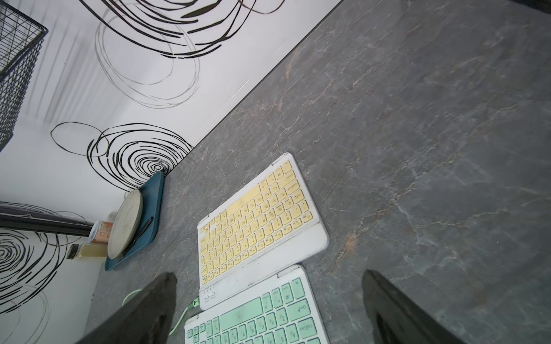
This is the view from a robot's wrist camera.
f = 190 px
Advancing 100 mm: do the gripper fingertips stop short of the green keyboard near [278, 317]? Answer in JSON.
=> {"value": false}
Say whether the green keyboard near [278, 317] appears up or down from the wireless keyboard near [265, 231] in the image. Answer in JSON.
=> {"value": "down"}
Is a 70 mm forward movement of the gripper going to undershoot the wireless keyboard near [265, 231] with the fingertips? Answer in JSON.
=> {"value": true}
